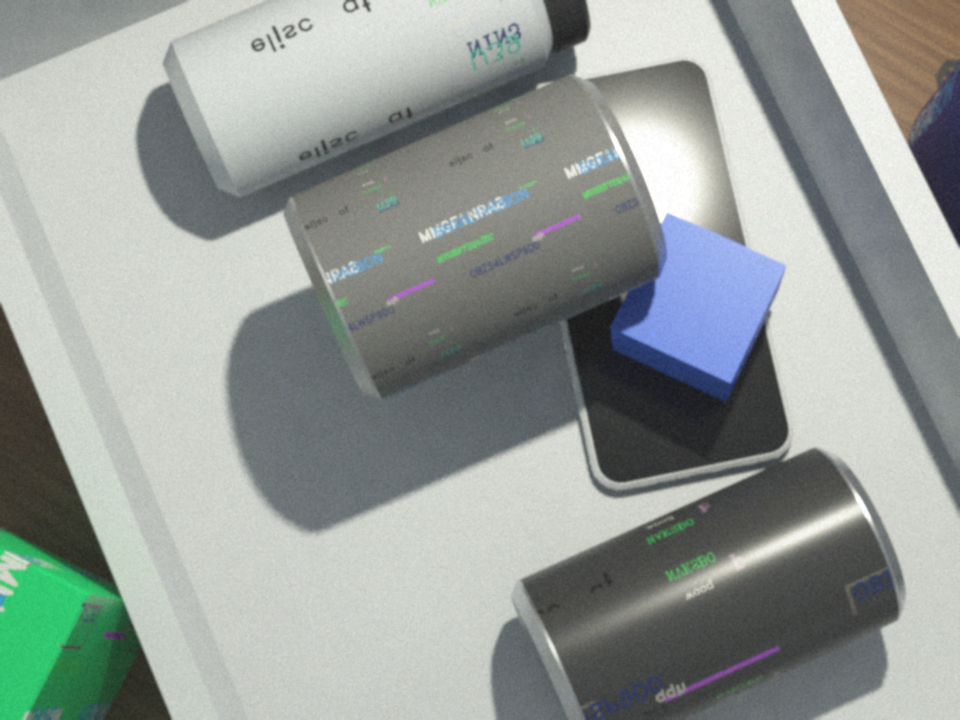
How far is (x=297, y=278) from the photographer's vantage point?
69.2cm

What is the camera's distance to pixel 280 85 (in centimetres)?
64.2

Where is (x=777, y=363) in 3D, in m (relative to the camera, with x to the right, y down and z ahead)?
(0.109, 0.001, 0.680)

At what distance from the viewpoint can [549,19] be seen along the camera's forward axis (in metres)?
0.661

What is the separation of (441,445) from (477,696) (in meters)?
0.092

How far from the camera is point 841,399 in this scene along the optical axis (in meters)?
0.685

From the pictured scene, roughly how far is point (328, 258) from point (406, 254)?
25 mm

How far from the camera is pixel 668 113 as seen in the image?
2.277 ft

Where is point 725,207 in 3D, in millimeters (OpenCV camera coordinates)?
(91, -57, 688)

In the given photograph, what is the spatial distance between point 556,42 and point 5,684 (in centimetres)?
29.7

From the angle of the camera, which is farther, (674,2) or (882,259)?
(674,2)

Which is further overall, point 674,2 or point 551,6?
point 674,2

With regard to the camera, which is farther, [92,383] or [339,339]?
[92,383]

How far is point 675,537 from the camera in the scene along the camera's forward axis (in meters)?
0.620

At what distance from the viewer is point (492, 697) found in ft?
2.187

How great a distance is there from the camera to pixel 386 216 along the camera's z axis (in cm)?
58.3

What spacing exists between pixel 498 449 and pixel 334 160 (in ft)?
0.413
